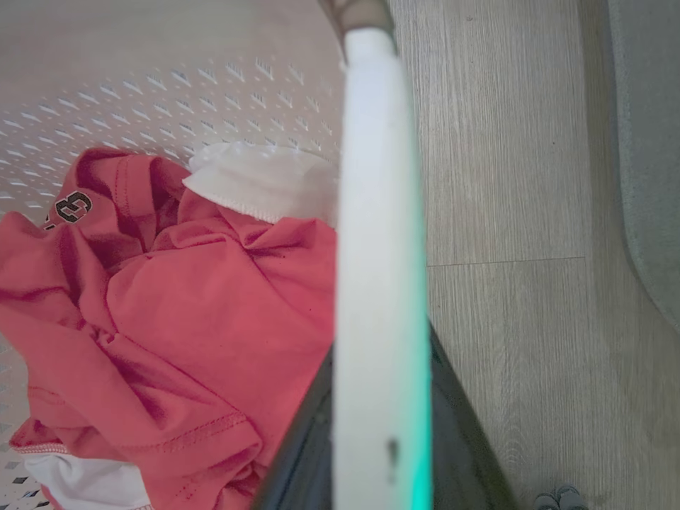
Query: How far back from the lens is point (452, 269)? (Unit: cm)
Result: 35.3
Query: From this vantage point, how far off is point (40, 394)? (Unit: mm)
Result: 179
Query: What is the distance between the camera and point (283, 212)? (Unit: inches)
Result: 7.0
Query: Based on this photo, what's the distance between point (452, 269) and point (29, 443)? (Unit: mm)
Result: 335
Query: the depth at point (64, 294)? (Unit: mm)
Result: 186
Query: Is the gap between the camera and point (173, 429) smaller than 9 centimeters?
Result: no
